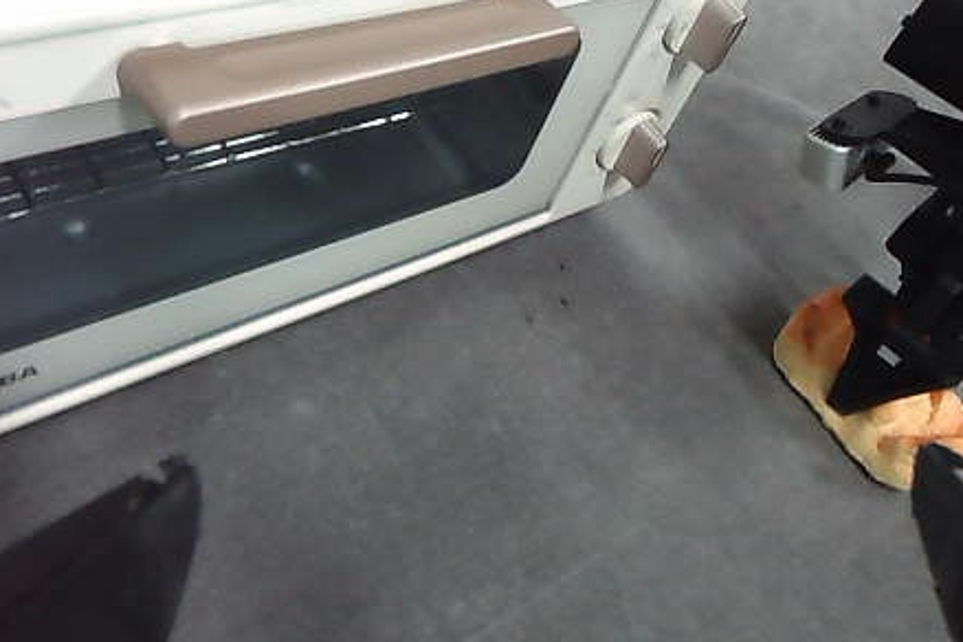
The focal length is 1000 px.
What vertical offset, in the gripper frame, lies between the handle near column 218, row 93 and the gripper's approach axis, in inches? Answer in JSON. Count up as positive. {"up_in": 0.8}
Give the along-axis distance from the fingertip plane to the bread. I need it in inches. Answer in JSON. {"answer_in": 12.3}
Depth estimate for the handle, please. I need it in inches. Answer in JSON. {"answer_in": 9.5}
